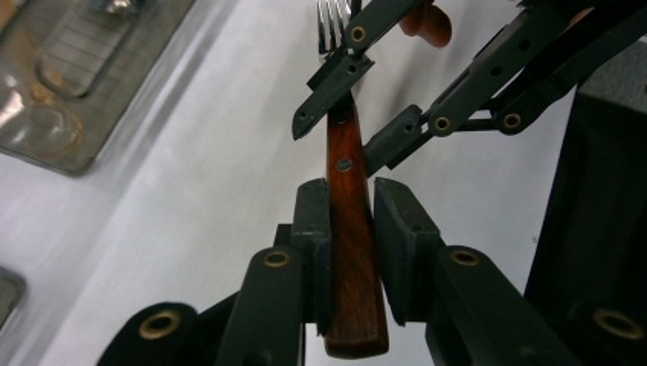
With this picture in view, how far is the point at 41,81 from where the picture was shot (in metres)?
0.14

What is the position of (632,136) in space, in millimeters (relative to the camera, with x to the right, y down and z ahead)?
(241, -37, 256)

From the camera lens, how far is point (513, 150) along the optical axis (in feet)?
0.64

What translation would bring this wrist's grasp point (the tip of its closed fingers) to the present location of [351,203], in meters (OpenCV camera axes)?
(-0.002, -0.002, -0.020)

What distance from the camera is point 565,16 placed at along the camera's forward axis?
96 millimetres

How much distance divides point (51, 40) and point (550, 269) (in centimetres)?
29.4

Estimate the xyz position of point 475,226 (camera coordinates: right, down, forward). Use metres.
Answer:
(0.084, 0.024, 0.182)

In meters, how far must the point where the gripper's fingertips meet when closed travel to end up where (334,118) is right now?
0.04

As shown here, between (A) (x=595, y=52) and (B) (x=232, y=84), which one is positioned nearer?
(A) (x=595, y=52)

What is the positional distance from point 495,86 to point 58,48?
0.17m

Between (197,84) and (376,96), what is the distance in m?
0.11

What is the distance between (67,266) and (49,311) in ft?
0.07

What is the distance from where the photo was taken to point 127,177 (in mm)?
184

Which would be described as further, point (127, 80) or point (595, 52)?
point (127, 80)

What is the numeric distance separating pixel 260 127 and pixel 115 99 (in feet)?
0.26

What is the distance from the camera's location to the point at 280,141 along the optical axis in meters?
0.19

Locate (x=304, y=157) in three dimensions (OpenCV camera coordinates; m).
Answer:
(-0.011, -0.015, 0.190)

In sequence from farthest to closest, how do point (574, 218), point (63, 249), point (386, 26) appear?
point (574, 218) > point (63, 249) > point (386, 26)

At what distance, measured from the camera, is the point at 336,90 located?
5.04 inches

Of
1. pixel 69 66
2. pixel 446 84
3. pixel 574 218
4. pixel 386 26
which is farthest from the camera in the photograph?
pixel 574 218

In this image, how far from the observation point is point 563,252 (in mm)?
219

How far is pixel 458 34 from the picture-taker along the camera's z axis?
0.21 meters

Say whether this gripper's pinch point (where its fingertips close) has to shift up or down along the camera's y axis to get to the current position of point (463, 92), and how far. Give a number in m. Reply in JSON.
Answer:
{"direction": "up", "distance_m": 0.039}

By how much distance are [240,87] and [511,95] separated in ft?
0.48

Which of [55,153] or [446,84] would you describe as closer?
[55,153]

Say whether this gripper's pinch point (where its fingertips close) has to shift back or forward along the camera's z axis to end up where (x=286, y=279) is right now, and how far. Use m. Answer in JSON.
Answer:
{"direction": "back", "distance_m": 0.053}

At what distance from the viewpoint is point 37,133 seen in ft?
0.48
